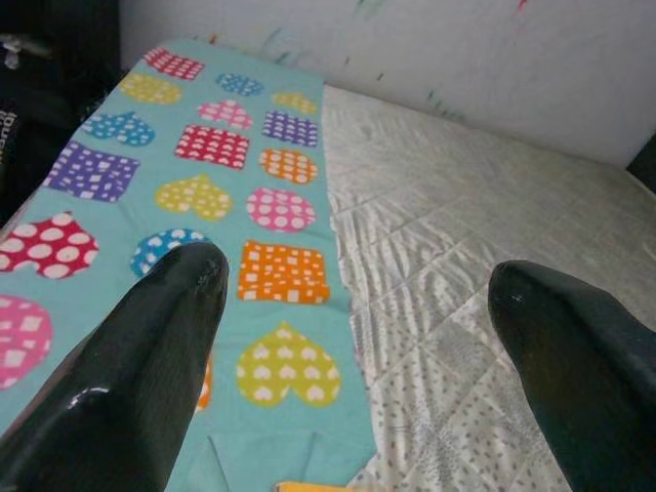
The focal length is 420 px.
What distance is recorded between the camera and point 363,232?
77.1 cm

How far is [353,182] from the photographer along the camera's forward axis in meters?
0.892

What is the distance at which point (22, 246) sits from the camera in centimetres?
52.8

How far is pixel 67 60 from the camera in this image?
94.2cm

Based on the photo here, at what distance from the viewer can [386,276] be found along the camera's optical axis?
696 millimetres

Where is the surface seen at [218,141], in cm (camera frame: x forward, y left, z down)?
(84.5, 23.1, -20.8)

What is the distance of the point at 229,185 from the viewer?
754mm

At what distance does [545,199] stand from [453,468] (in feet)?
2.948

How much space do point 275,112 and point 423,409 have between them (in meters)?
0.771

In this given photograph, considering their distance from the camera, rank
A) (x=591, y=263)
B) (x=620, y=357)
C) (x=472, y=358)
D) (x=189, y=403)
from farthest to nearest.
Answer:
(x=591, y=263) > (x=472, y=358) > (x=189, y=403) > (x=620, y=357)

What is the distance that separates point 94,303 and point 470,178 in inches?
36.09

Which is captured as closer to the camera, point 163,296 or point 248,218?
point 163,296

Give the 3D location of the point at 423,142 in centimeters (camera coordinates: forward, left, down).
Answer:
(118.4, -26.0, -28.8)

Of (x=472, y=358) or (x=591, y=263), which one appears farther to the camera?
(x=591, y=263)

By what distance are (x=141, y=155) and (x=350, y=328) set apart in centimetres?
48.3

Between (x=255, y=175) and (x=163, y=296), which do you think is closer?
(x=163, y=296)

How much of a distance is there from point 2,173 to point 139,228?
22.97 inches

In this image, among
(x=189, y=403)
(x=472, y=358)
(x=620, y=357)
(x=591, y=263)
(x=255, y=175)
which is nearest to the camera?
(x=620, y=357)

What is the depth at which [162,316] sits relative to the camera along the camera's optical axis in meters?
0.069

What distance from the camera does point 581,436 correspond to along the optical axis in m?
0.068

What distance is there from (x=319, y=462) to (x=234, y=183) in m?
0.499

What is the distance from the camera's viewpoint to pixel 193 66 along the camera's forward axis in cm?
105.3

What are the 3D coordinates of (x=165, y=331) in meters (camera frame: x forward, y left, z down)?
(0.067, 0.027, 0.014)
